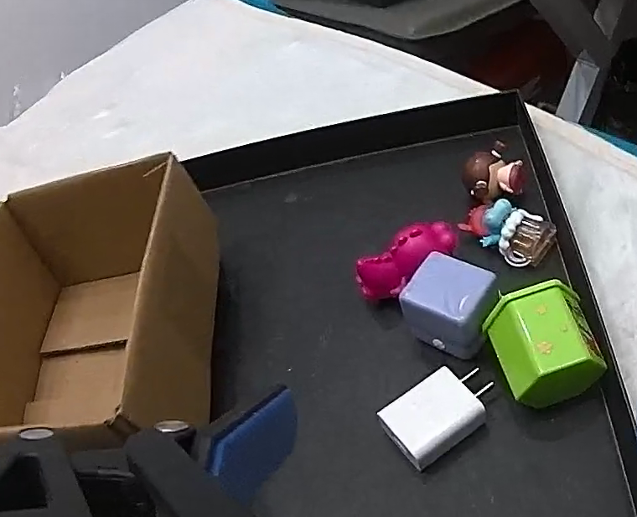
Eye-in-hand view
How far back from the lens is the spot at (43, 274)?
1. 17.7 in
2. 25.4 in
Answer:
1.
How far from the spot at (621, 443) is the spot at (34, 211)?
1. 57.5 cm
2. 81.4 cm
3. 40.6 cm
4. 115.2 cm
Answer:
3.
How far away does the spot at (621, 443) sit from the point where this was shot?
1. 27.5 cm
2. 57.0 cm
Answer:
1.
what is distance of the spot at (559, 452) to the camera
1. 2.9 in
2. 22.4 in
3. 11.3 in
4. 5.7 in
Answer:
3.
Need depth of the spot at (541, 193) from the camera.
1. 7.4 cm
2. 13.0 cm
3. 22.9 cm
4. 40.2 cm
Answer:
4.
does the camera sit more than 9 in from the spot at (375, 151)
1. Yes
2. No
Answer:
1.
